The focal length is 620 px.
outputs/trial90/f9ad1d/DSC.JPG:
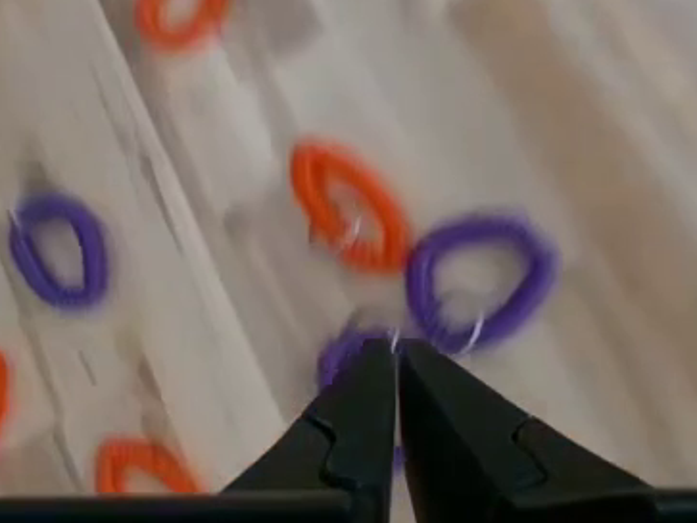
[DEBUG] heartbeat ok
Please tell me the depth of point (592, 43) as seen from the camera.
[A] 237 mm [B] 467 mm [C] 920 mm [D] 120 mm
A
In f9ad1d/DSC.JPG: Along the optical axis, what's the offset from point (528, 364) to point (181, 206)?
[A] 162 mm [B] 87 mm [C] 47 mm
C
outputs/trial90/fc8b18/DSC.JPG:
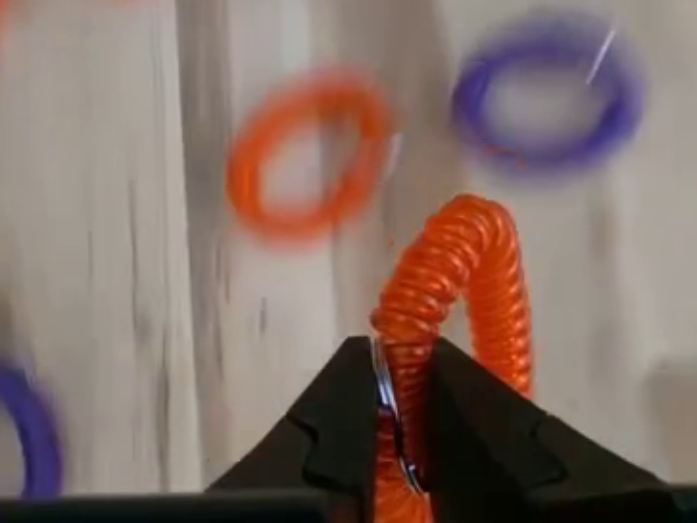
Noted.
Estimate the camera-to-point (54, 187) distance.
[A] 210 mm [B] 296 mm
A
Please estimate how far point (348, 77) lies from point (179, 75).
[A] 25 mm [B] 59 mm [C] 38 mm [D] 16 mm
B
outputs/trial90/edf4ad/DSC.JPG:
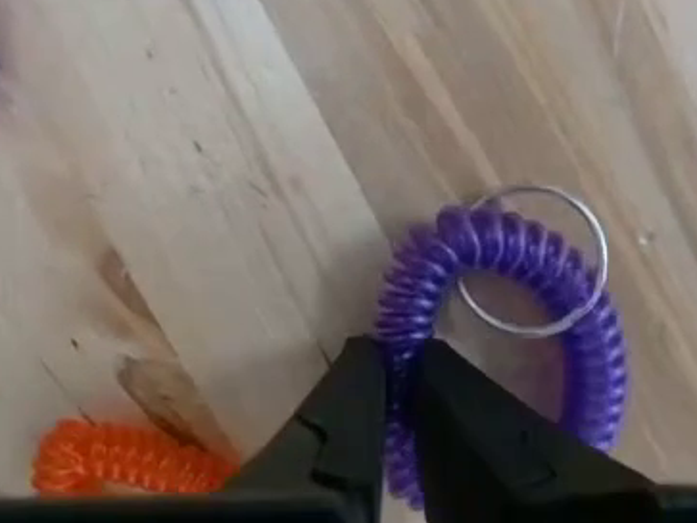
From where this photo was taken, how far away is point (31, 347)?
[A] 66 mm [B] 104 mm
B
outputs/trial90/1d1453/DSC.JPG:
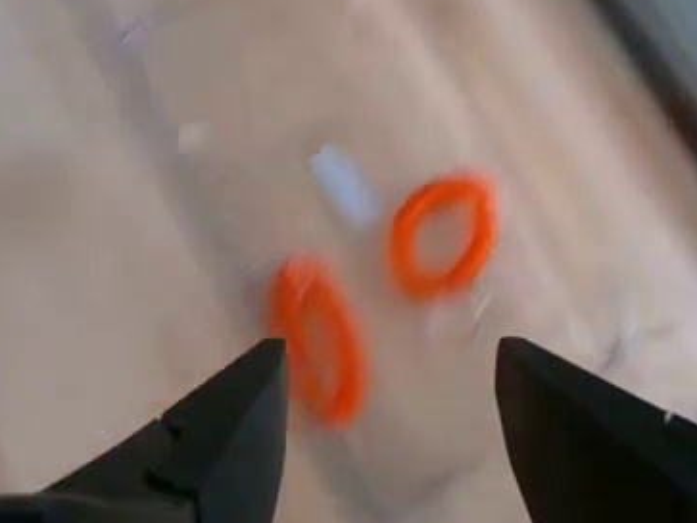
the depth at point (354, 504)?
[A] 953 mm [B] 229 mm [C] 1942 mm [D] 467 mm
B
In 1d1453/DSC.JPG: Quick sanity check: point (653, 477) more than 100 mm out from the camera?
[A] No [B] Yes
A
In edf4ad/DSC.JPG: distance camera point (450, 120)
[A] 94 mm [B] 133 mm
A
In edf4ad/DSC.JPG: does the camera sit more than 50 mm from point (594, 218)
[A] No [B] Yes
B
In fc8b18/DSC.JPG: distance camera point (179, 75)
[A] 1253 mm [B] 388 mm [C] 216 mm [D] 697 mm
C
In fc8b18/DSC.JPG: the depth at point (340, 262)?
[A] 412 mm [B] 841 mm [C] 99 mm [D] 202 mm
D
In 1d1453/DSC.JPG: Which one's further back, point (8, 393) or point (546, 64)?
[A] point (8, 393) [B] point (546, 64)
B
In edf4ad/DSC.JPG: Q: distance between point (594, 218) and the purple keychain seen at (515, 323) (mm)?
20 mm.
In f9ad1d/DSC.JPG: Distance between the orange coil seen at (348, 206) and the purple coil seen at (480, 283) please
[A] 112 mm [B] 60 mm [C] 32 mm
B
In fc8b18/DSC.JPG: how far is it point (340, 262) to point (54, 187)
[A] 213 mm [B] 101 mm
B
